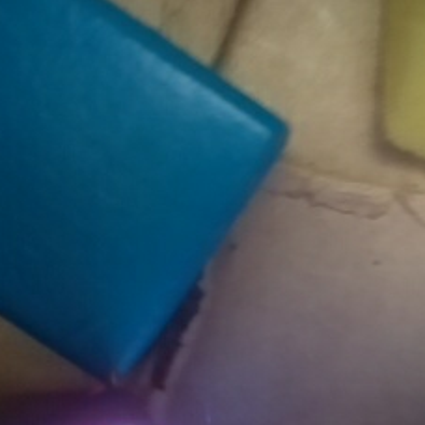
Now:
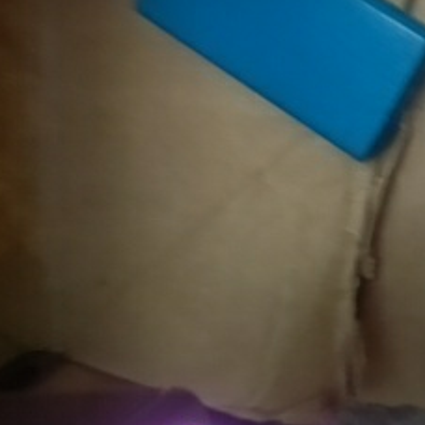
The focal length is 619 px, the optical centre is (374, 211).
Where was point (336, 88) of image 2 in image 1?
[68, 215]
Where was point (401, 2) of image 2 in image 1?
[210, 57]
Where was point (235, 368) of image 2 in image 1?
out of view
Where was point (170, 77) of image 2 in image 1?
out of view
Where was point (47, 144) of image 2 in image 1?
out of view
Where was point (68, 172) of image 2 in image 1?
out of view
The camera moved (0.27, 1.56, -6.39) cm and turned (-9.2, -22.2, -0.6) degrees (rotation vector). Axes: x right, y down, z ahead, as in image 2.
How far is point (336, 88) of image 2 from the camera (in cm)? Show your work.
Same point in image 1: (68, 215)
Lens distortion: too large to triangulate
Estimated depth: about 12.5 cm
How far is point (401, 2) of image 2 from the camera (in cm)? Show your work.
Same point in image 1: (210, 57)
Lens distortion: small
Corrected for the turn = (210, 57) rotated by (9.2, 22.2, 0.6) degrees = (454, -50)
Disparity in x = 454 - 401 = 53 px
Pixels from centre = 454 - 374 = 80 px
Depth = (focal length * move right - pixels from centre * move ahead) / disparity = (619 * 0.27 - 80 * (-6.39)) / 53 = (167.13 - (-511.2)) / 53 = 678.33 / 53 = 12.8 cm
